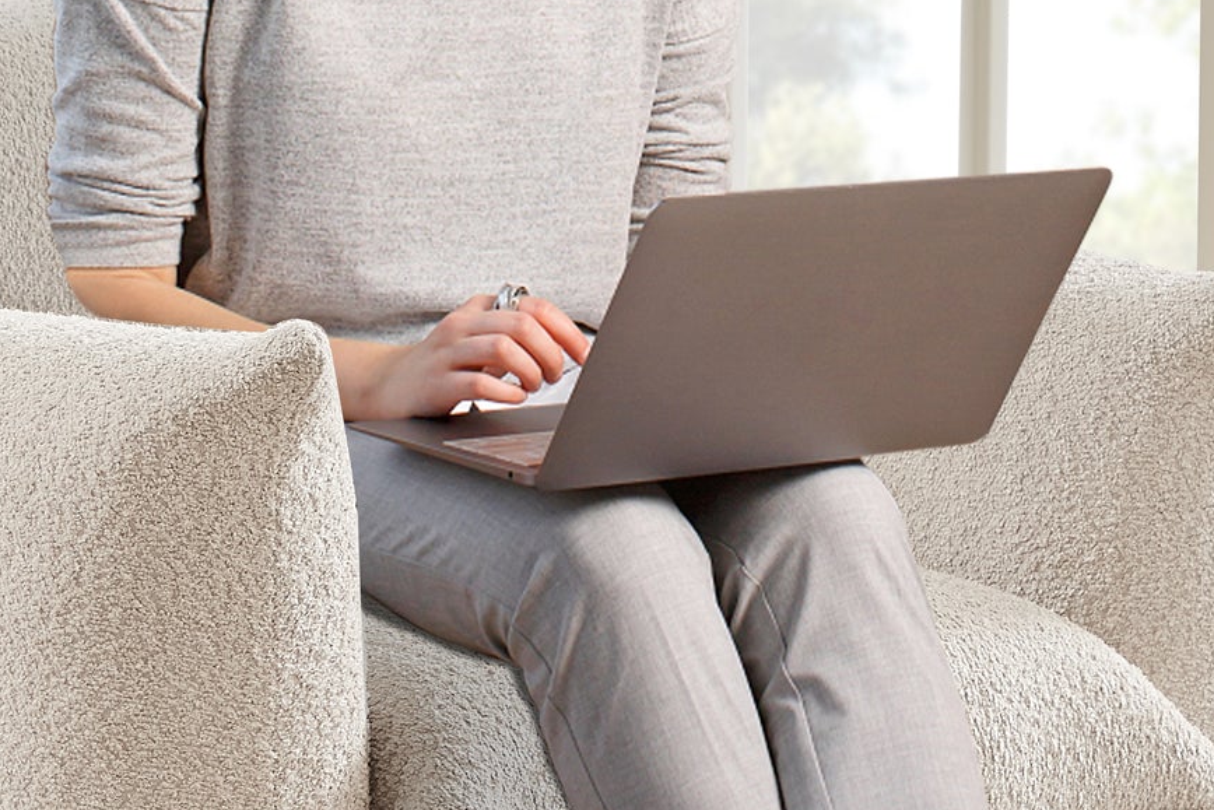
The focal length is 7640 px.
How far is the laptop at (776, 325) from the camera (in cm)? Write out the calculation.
Endpoints: (351, 421), (1025, 358)
Actual size ≈ 35.3 cm
Size in pixels = √((1025 - 351)² + (421 - 358)²) = 677 px
Depth = focal length · actual size / size in pixels = 7640 · 35.3 / 677 = 398.4 cm
